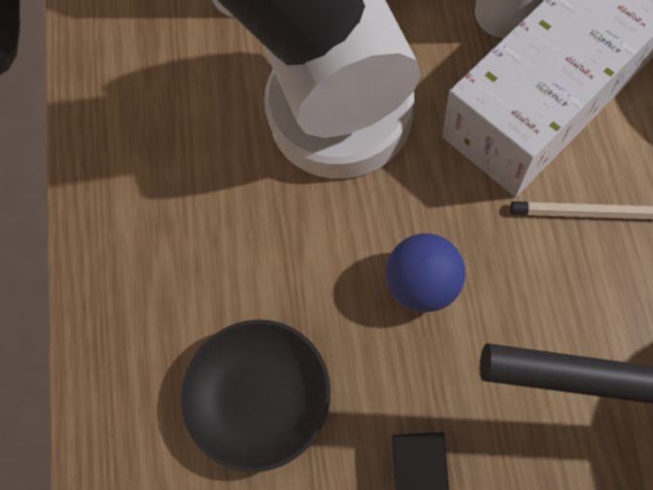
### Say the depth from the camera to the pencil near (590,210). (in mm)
The camera is 541 millimeters from the pencil near (590,210).

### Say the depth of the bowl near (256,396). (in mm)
The camera is 523 millimeters from the bowl near (256,396).

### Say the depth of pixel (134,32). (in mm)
The camera is 637 millimeters from pixel (134,32).

